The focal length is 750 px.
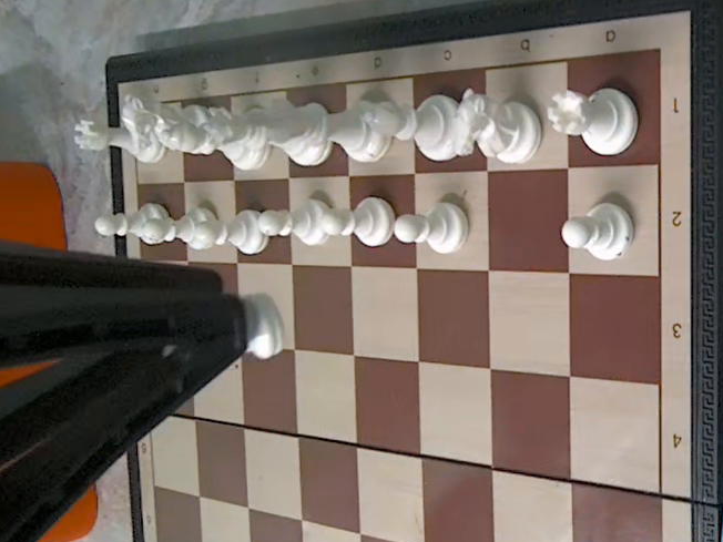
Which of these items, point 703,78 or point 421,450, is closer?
point 703,78

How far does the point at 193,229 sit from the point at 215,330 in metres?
0.155

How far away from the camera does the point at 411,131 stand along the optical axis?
0.273m

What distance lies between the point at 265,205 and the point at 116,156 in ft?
0.319

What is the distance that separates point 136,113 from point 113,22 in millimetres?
114

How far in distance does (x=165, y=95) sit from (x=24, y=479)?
213mm

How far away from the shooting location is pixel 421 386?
27.8 cm

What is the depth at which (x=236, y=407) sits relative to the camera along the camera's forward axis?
35.1cm

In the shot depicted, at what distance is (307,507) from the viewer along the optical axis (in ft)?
1.067

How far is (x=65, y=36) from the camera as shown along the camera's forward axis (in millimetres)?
453

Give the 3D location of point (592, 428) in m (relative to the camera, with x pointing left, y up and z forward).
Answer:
(-0.069, -0.046, 0.227)

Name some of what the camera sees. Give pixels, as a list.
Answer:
- white pawn [261,323]

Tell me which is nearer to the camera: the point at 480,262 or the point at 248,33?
the point at 480,262

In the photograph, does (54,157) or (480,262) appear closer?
(480,262)

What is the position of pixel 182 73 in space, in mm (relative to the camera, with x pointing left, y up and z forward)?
(66, 77, 362)

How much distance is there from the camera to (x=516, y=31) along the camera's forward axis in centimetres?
24.0

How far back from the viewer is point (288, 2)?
33.8cm

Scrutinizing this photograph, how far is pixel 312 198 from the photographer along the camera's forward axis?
31.1cm
